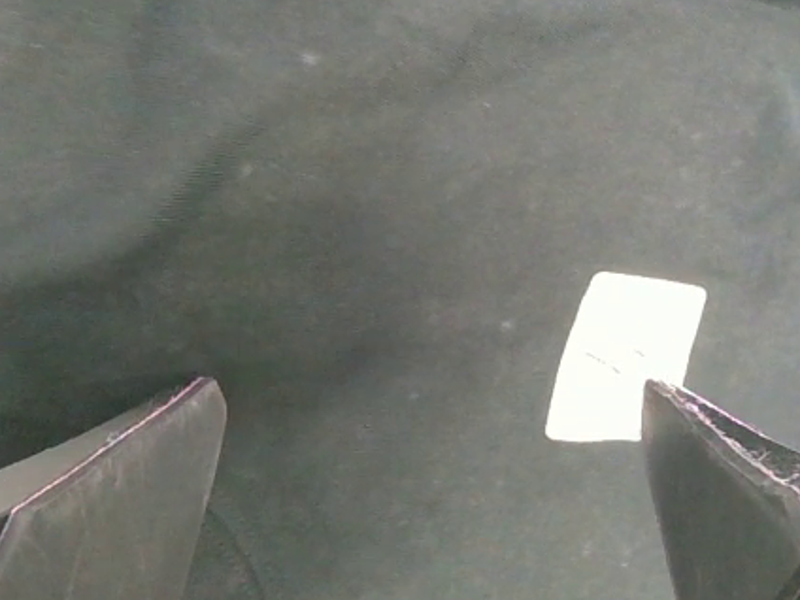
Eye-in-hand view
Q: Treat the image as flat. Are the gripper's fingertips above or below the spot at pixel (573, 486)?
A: above
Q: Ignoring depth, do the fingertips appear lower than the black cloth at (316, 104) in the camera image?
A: yes
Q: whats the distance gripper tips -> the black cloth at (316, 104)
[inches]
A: roughly 2.5 inches
